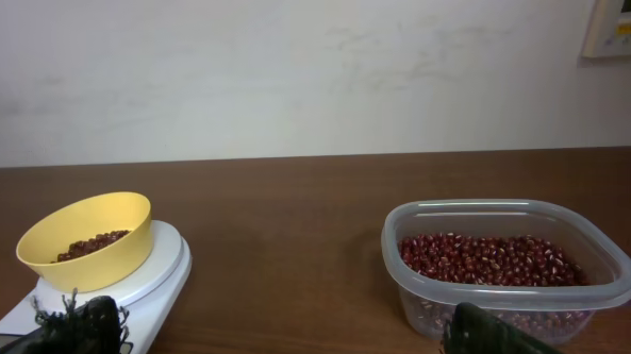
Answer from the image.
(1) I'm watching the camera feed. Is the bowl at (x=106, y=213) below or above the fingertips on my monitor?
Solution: Above
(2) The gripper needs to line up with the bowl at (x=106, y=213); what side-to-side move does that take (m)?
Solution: 0.203 m left
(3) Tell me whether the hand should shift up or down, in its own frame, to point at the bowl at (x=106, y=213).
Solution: Down
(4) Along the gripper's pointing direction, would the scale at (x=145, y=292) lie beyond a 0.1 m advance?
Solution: Yes
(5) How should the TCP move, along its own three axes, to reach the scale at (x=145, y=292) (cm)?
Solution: 13.2 cm left, 14.5 cm down, 17.6 cm forward
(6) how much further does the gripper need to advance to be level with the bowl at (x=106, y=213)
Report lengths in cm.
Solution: 26.5 cm
